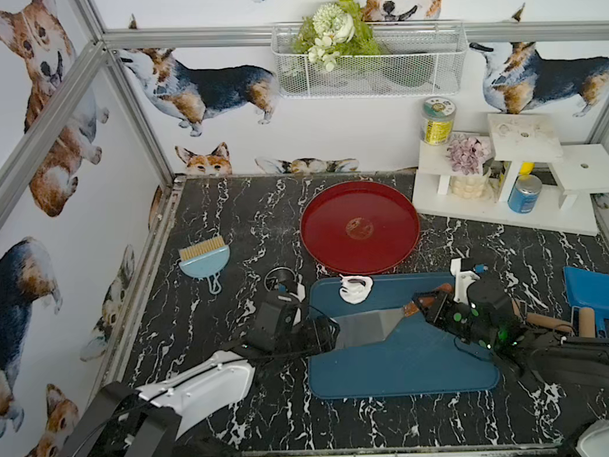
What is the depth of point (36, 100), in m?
0.757
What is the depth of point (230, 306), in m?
0.978
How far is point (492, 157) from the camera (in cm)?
97.7
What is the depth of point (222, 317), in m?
0.959
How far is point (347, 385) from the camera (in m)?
0.858
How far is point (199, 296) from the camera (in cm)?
100.0
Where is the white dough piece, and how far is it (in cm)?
(354, 289), 98.8 cm
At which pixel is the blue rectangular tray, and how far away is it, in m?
(416, 358), 0.895 m
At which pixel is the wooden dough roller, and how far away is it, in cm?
(587, 315), 93.6 cm
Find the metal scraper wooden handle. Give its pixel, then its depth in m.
(354, 330), 0.888 m
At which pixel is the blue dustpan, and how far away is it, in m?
(584, 288), 1.003 m
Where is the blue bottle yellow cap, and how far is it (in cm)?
(524, 193), 107.9 cm
